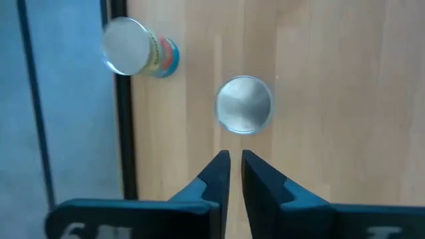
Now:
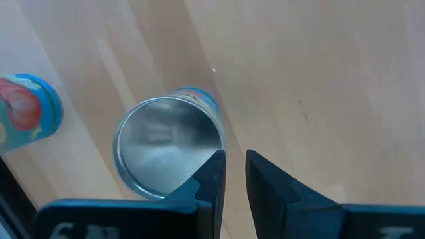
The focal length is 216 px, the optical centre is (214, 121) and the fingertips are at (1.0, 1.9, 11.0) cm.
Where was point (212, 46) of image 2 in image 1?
[282, 61]
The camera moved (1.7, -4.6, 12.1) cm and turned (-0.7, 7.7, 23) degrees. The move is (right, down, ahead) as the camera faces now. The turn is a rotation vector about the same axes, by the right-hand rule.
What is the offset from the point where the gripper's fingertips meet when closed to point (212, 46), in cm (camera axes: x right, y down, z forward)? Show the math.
Match in image 1: (282, 61)
Lens distortion: small
Without the rotation = (282, 61) rotated by (0.7, -7.7, -23) degrees = (224, 44)
Disparity in x = 224 - 212 = 12 px
Pixels from centre = 224 - 214 = 10 px
Depth = (focal length * move right - pixels from centre * move ahead) / disparity = (216 * 1.7 - 10 * 12.1) / 12 = (367.2 - 121) / 12 = 246.2 / 12 = 20.5 cm
Right of the camera = (x - centre x) * depth / focal length = (212 - 214) * 20.5 / 216 = -0.2 cm
Down from the camera = (y - centre y) * depth / focal length = (46 - 121) * 20.5 / 216 = -7.1 cm
From the fingertips = (right, down, depth) - fingertips = (-0.2, -7.1, 20.5) - (1.0, 1.9, 11.0) = (-1.2, -9.0, 9.5) cm
Would closing now pinch that exact spot? no
